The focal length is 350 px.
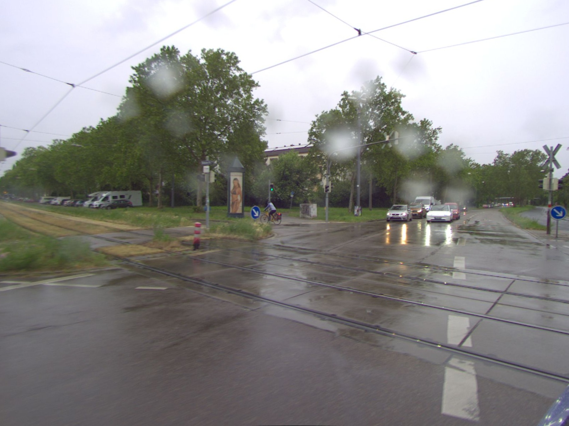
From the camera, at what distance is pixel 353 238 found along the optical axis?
13.5 metres

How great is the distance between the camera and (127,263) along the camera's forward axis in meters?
8.31

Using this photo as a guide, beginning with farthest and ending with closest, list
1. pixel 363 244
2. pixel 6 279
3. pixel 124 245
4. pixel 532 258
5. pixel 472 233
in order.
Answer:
pixel 472 233, pixel 363 244, pixel 124 245, pixel 532 258, pixel 6 279

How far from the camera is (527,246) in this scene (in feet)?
38.0

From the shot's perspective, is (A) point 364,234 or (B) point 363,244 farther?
(A) point 364,234

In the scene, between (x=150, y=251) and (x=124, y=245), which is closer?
(x=150, y=251)

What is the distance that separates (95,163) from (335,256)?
192 ft

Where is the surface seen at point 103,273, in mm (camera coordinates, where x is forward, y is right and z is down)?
(8106, -4061, 1318)

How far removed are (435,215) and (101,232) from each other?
23.3 meters

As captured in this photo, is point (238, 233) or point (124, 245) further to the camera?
point (238, 233)

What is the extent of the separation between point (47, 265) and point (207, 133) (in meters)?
25.3

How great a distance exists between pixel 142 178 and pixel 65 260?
214 feet

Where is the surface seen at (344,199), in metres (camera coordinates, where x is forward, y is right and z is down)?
(66.51, 11.38, -2.53)

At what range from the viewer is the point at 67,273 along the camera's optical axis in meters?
7.53

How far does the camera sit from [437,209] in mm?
28106

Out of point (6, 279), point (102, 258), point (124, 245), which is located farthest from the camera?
point (124, 245)

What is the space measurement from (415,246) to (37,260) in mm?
10040

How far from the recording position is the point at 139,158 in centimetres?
3674

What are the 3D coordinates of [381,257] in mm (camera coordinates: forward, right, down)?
(9272, 2567, 1131)

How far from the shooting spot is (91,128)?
6956 centimetres

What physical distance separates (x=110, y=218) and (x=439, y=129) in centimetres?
5564

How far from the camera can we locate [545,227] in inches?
786

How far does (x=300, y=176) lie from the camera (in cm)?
5452
